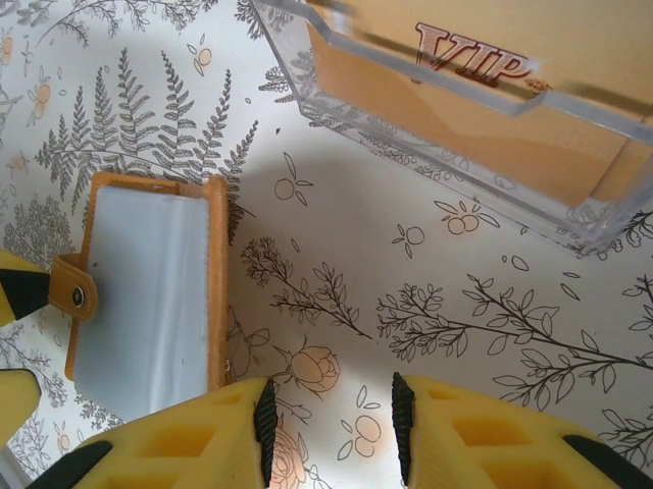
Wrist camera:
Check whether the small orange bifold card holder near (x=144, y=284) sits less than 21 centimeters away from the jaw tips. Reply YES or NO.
YES.
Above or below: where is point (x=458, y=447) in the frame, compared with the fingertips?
Below.
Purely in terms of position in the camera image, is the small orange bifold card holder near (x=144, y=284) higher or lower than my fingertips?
Higher.
